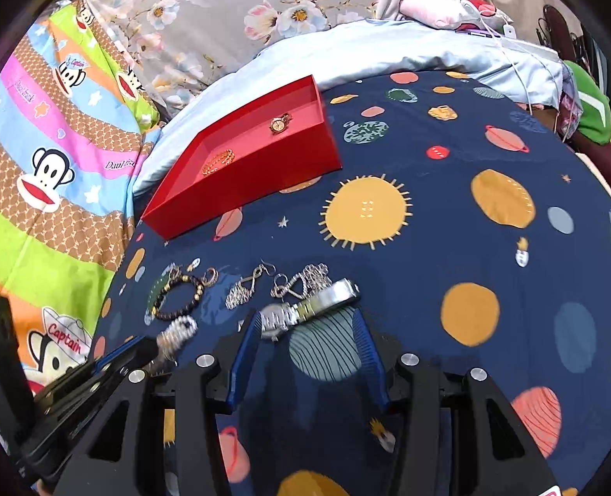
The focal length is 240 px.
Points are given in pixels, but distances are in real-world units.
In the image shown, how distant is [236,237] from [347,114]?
0.698 feet

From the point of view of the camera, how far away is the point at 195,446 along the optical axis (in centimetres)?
3.9

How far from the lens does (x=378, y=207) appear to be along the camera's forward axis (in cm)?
16.9

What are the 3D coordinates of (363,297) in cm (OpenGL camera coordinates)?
(3.4, -2.9, -13.6)

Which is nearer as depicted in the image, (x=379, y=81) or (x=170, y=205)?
(x=170, y=205)

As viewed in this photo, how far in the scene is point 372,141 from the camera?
22.0 cm

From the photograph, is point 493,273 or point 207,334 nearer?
point 493,273

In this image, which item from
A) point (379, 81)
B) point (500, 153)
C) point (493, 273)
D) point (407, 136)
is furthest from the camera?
point (379, 81)

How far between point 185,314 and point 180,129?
604 mm

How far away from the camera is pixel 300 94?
1.141 feet

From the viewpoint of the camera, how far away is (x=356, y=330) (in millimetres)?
107

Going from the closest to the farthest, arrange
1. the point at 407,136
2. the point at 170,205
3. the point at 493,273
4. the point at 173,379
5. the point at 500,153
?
the point at 173,379 < the point at 493,273 < the point at 500,153 < the point at 407,136 < the point at 170,205

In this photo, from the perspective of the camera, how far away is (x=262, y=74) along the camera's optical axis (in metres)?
0.616

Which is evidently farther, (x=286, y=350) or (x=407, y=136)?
(x=407, y=136)

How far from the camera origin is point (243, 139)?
37.5 cm

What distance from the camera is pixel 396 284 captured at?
13.1 cm

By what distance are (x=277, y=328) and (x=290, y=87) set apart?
374 millimetres

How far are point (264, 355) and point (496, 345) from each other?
13.5 cm

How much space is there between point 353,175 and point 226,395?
187 millimetres

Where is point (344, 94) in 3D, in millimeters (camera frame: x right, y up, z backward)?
(61, 244, -323)

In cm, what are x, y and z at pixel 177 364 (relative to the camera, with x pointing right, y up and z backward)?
(-10.5, -9.5, -16.1)

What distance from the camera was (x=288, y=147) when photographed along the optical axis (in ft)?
0.625

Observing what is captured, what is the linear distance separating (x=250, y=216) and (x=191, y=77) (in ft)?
3.865
